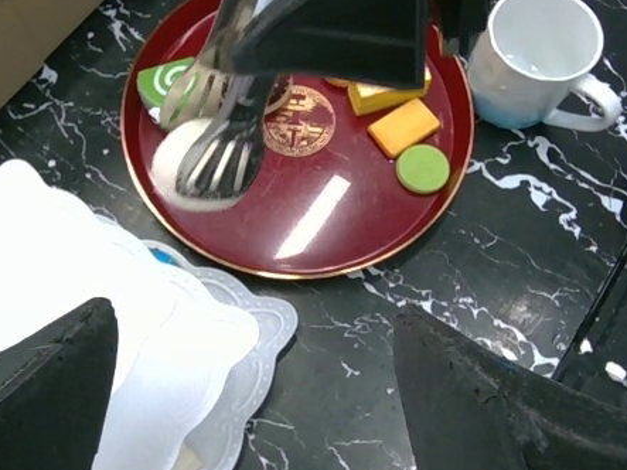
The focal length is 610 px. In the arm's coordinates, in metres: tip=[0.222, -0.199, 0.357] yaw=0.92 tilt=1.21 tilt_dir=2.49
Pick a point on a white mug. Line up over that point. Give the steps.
White mug: at (537, 50)
Spot straight below the gripper: (257, 402)
Error right in the image ≈ 0.227 m
Error up in the image ≈ 0.272 m
Image right, in the arm's axes = (cos(yaw), sin(yaw)) = (cos(0.92), sin(0.92)) = (0.606, 0.796)
Image up, in the arm's axes = (-sin(yaw), cos(yaw)) = (-0.796, 0.606)
Move = error right * image right + error up * image up = 0.227 * (0.606, 0.796) + 0.272 * (-0.796, 0.606) = (-0.079, 0.346) m
Goal = tip + move = (0.222, -0.199) + (-0.079, 0.346) = (0.143, 0.147) m
Distance to move = sqrt((-0.079)^2 + 0.346^2) = 0.355 m
Lined up already (within 0.02 m)? 0.355 >= 0.02, so no
